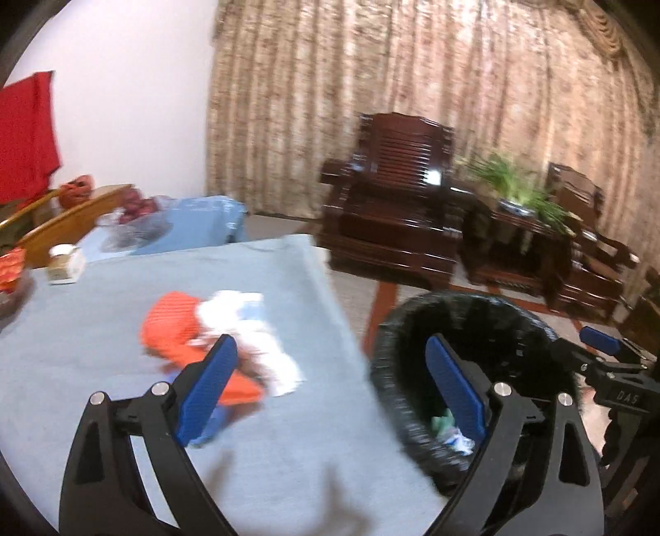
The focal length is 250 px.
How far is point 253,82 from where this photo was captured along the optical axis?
1.782 m

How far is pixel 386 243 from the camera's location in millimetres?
1327

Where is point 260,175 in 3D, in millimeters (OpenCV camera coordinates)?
(-673, -893, 2202)

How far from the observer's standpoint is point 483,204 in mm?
1383

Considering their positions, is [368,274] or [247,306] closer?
[247,306]

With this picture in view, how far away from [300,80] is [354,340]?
7.393ft

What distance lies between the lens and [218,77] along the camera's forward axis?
1.810m

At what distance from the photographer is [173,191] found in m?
1.894

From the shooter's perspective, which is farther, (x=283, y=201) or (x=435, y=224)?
(x=283, y=201)

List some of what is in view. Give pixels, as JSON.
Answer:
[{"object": "pale blue cloth-covered counter", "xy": [103, 338]}]

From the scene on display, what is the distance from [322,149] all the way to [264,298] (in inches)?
76.09

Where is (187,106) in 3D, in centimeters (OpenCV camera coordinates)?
(-133.5, -150.9, 169.3)

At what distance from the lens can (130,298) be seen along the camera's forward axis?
35.6cm

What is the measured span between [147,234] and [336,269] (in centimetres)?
110.5

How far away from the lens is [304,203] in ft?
7.426

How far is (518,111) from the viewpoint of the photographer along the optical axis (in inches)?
50.82

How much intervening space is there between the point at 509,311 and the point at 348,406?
328 mm

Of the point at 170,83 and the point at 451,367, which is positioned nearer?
the point at 451,367
